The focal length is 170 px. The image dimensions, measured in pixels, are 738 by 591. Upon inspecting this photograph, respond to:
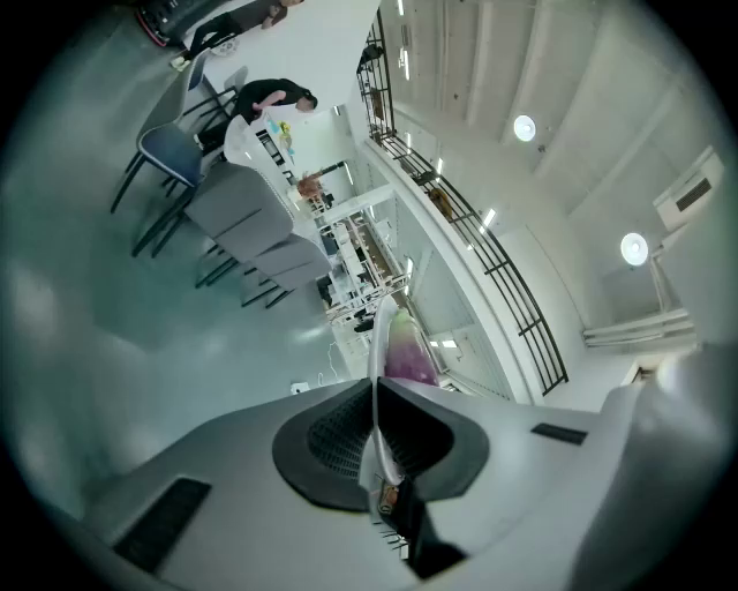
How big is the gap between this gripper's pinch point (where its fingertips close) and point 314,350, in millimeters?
2400

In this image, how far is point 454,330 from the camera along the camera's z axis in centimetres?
452.3

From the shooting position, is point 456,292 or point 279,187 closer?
point 279,187

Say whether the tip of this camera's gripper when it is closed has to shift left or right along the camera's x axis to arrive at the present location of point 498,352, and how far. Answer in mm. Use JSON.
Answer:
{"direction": "right", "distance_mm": 2229}

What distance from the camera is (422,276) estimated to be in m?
5.405

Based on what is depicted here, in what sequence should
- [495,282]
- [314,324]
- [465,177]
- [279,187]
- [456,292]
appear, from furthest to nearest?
[465,177]
[456,292]
[495,282]
[314,324]
[279,187]

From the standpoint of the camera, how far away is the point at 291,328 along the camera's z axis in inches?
75.41

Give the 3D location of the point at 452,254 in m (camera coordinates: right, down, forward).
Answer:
(1.553, -0.756, 3.133)

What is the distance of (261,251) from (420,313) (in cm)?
645.5

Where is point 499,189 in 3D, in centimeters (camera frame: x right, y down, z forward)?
(388.4, -315.6, 412.3)

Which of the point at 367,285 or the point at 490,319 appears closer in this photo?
the point at 490,319

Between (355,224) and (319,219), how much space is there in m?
0.832

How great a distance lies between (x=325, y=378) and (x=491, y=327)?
2845 mm

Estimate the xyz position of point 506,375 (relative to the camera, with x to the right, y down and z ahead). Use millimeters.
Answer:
(2392, 1451, 2470)

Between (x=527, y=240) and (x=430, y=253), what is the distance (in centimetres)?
243.7

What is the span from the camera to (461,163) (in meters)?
4.789

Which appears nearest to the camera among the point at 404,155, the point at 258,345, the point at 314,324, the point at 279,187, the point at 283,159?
the point at 279,187

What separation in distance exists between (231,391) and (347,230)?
12.357 feet

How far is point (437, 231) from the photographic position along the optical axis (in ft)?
10.832

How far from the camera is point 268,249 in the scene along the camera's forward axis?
0.855 m

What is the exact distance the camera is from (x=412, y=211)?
3532 millimetres

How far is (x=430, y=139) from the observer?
16.755ft

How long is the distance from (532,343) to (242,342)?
4428 mm

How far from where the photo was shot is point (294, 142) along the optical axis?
4346 mm

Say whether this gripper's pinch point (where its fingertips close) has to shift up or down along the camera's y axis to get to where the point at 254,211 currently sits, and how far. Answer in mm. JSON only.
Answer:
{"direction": "up", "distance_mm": 387}

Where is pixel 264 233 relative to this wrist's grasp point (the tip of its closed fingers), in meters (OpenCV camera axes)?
(-0.492, -0.326, 0.586)

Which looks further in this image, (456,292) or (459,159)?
(459,159)
